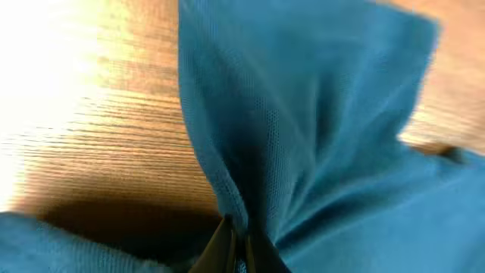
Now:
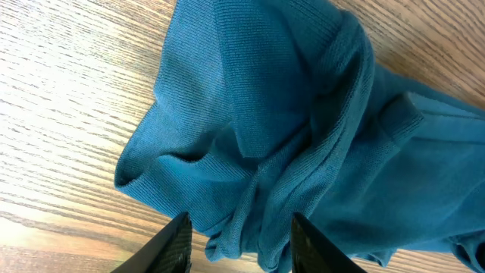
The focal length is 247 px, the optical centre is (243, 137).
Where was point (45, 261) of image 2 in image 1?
out of view
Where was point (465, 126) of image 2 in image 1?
out of view
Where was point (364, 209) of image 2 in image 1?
out of view
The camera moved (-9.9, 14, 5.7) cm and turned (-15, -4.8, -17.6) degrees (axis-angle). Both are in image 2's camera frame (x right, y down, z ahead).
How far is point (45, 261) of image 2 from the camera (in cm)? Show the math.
In image 1: out of view, so can't triangulate
Depth by eye ≈ 20.9 cm
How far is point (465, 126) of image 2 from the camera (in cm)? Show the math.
In image 1: out of view, so can't triangulate
Depth by eye ≈ 18.2 cm
